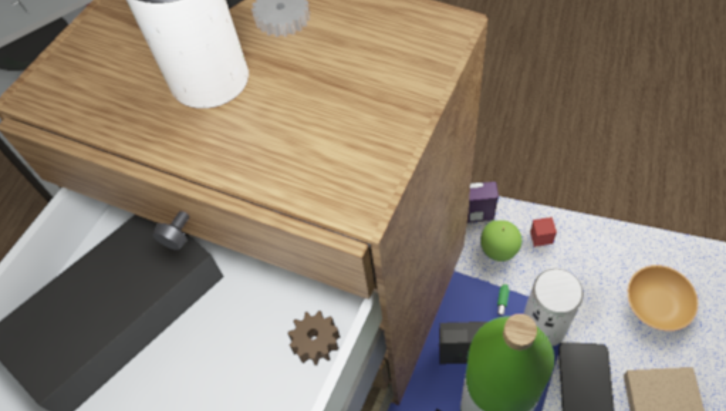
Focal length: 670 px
| depth to the can at (554,303) | 82 cm |
| the block at (543,231) range from camera | 97 cm |
| the point at (76,40) depth | 64 cm |
| the box at (100,315) distance to camera | 64 cm |
| far object the point at (364,259) vs the point at (520,187) | the point at (520,187) |
